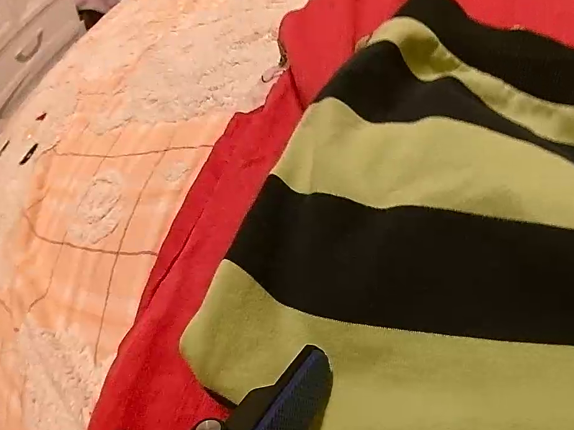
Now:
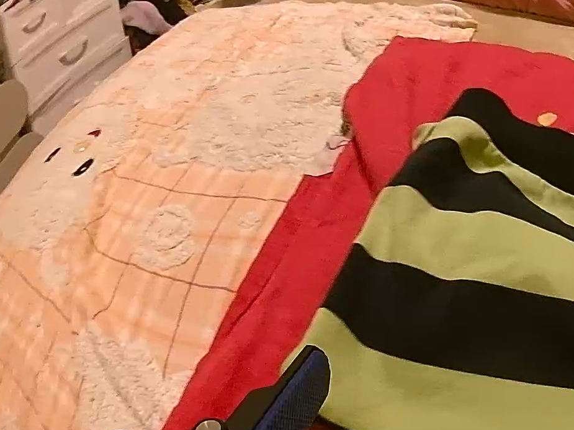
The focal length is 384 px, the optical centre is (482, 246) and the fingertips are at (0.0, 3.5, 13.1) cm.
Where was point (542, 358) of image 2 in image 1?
[516, 306]
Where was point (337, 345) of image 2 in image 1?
[248, 307]
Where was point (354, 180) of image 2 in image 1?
[287, 111]
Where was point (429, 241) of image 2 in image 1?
[359, 162]
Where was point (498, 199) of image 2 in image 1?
[450, 106]
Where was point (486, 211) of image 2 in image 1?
[433, 117]
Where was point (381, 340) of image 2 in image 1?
[303, 296]
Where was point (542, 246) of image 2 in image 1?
[508, 157]
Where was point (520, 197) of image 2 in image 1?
[480, 105]
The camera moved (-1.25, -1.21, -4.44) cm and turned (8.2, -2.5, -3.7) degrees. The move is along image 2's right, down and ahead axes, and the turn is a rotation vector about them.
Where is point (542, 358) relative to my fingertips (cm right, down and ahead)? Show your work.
In image 1: (516, 306)
Lens distortion: too large to triangulate
Depth ~ 16.4 cm
Right of the camera ~ 2.7 cm
Down from the camera ~ 5.0 cm
From the fingertips = (right, down, depth) - fingertips = (2.7, 5.0, 16.4) - (0.0, 3.5, 13.1) = (2.7, 1.5, 3.3) cm
Between the fingers? no
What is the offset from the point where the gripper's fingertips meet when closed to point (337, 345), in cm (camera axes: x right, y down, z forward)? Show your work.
In image 1: (248, 307)
Lens distortion: too large to triangulate
Depth ~ 15.0 cm
Right of the camera ~ -6.1 cm
Down from the camera ~ 4.2 cm
From the fingertips = (right, down, depth) - fingertips = (-6.1, 4.2, 15.0) - (0.0, 3.5, 13.1) = (-6.1, 0.7, 1.9) cm
Between the fingers? no
